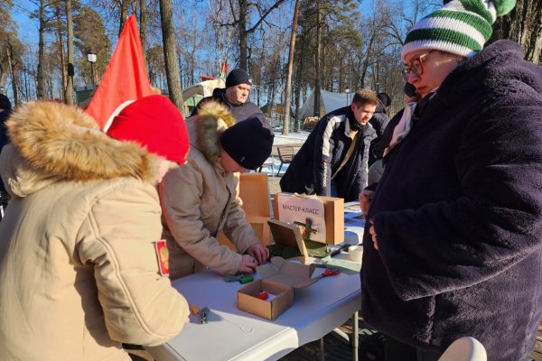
[request] how far away is the red hat with pompom seen at 154,127 from the man in dark jacket seen at 335,152
I need it in m. Leave out the unit.
[reply] 1.89
[request] I want to know how far the beige winter jacket seen at 204,203 is from the camera. I need it in m. Leave out the unit.
[reply] 2.06
[request] how far between the small red flag in background seen at 121,77 and the small cardboard box seen at 275,286
I need it in m. Leave out the unit.
[reply] 1.41
[request] Which is nearest the camera out of the man in dark jacket seen at 335,152 and the point at 12,180?
[reply] point at 12,180
[request] What is the true 3D distance from the point at 181,189 to the beige winter jacket seen at 204,203, in m? Leave out the unit.
[reply] 0.15
[request] Work out how far the red hat with pompom seen at 154,127 is from the camera's viewpoint. I need it in m. Leave out the unit.
[reply] 1.51
[request] Compute the norm of the vector from the point at 68,151 to the point at 28,143. I need it in m. Leave out the unit.
[reply] 0.12
